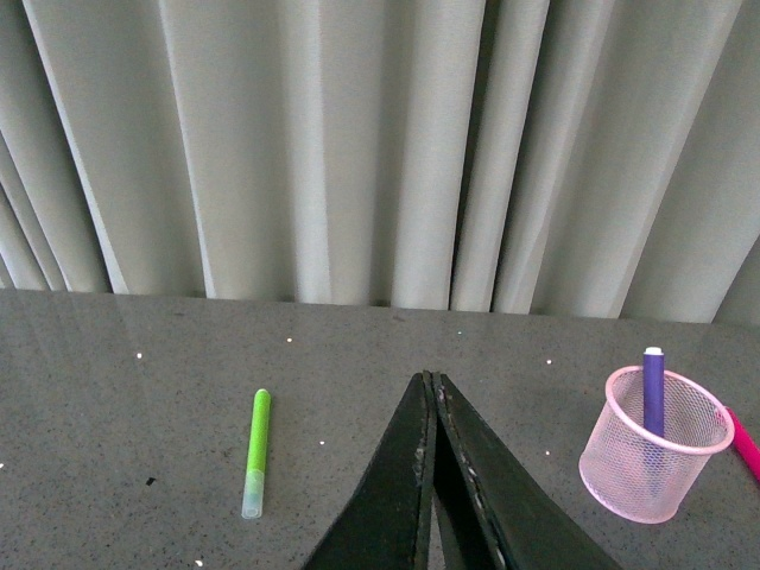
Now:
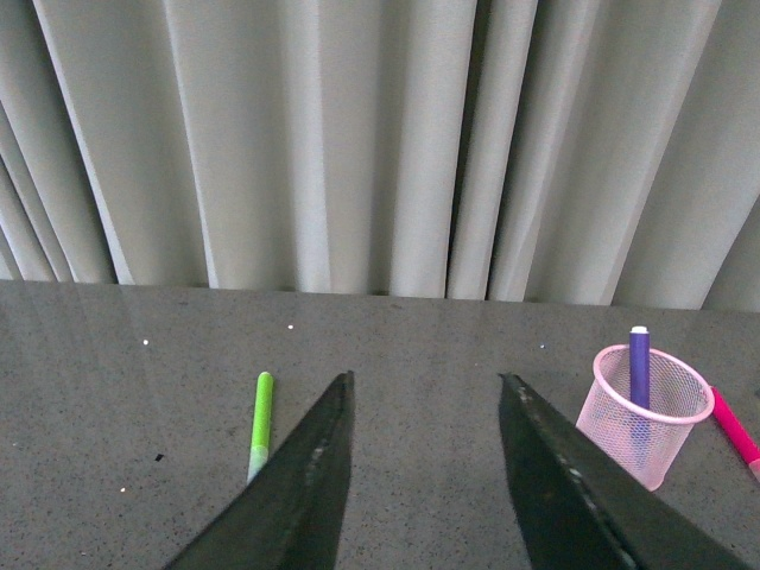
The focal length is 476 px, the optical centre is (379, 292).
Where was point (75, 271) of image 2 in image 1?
[68, 280]
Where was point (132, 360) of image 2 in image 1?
[125, 375]
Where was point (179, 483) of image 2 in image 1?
[171, 510]
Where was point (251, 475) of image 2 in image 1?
[246, 501]
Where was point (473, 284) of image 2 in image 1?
[478, 295]
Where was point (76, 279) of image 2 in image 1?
[70, 288]
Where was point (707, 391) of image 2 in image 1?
[726, 419]
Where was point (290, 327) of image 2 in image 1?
[289, 340]
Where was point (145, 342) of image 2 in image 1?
[139, 356]
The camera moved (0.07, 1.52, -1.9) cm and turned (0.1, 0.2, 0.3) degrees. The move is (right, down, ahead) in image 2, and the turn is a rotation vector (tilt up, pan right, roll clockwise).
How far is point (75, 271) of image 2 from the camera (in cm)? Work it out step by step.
Same point in image 1: (68, 280)
Lens distortion: small
Without the rotation = (68, 280) rotated by (-0.1, -0.2, -0.3) degrees = (66, 282)
Disparity in y = 282 - 271 = 11 px
Pixels from centre = 282 - 292 = -10 px
Depth = (focal length * move down - pixels from centre * move ahead) / disparity = (476 * 1.52 - (-10) * (-1.9)) / 11 = (723.52 - 19) / 11 = 704.52 / 11 = 64.0 cm
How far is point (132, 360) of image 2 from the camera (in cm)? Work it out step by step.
Same point in image 1: (125, 375)
Lens distortion: small
Without the rotation = (125, 375) rotated by (-0.1, -0.2, -0.3) degrees = (123, 377)
Disparity in y = 377 - 360 = 17 px
Pixels from centre = 377 - 292 = 85 px
Depth = (focal length * move down - pixels from centre * move ahead) / disparity = (476 * 1.52 - 85 * (-1.9)) / 17 = (723.52 - (-161.5)) / 17 = 885.02 / 17 = 52.1 cm
